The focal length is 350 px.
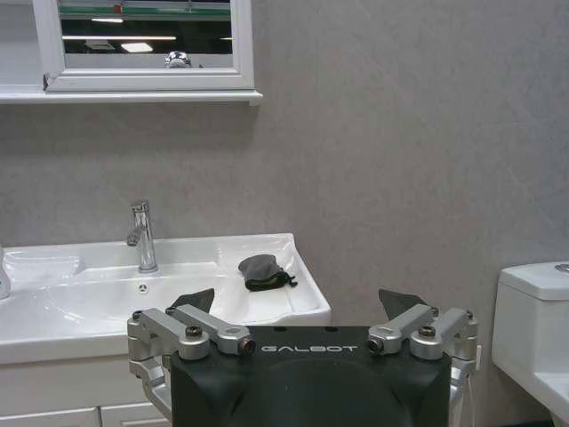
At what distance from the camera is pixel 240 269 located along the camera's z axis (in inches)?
34.88

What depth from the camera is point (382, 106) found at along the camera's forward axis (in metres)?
1.00

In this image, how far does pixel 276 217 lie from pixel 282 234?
0.173 ft

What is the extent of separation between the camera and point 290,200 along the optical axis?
1019mm

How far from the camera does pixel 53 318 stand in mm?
816

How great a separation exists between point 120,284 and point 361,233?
689 mm

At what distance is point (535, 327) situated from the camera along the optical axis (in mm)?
990

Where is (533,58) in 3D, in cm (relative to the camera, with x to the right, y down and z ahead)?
(75.7, -47.2, 102.7)

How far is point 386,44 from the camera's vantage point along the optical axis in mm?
972

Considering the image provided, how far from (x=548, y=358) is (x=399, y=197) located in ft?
2.06

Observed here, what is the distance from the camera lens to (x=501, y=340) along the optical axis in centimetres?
112.2

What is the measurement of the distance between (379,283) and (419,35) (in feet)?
2.43

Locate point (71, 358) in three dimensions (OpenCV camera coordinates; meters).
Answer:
(-0.330, 0.224, 0.546)

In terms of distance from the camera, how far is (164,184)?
38.13 inches

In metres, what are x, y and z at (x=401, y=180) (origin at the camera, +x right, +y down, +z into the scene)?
(0.366, -0.109, 1.047)

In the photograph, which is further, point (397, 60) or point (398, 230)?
point (398, 230)

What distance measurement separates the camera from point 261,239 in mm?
1005

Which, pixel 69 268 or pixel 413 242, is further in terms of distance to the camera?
pixel 413 242

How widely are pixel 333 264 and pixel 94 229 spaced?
0.70 metres

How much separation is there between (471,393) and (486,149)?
2.656ft
